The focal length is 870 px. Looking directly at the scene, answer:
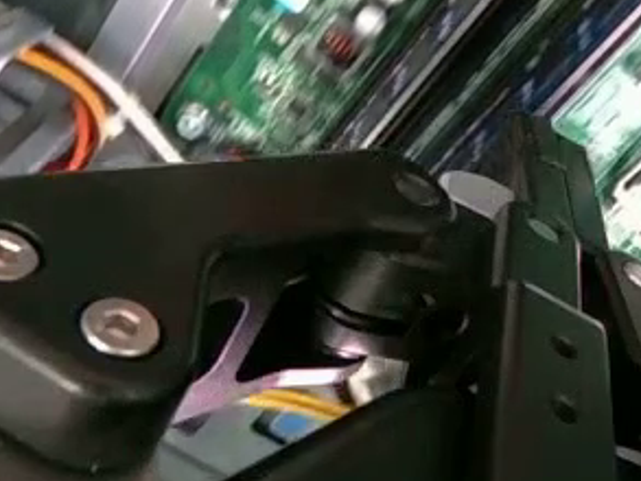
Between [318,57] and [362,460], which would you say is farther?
[318,57]

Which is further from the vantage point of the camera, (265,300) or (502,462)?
(265,300)

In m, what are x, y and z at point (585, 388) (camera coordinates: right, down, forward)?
(0.027, 0.015, 0.087)

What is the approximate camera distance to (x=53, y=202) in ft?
0.294

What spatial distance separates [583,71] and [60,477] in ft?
0.427

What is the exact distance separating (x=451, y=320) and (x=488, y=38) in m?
0.085

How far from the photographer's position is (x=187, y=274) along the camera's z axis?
0.088 meters

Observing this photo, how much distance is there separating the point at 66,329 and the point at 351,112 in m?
0.122

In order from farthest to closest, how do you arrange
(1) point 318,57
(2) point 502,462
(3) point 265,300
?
(1) point 318,57 > (3) point 265,300 > (2) point 502,462

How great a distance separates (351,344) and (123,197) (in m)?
0.036

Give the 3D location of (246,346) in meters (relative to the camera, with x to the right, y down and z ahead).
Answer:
(-0.008, 0.013, 0.106)

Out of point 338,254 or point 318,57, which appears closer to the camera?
point 338,254

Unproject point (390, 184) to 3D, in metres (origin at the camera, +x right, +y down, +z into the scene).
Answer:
(0.010, -0.007, 0.117)

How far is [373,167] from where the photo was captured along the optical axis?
0.118 metres

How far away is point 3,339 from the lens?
0.243ft

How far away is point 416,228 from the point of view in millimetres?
112

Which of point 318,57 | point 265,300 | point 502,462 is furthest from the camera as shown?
point 318,57

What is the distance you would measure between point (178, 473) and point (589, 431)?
0.224 meters

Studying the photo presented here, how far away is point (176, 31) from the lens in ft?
0.672

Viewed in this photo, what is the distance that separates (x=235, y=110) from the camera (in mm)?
204

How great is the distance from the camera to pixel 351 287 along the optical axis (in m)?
0.112

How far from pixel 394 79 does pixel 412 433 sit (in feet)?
0.333

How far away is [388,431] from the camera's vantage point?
0.082m
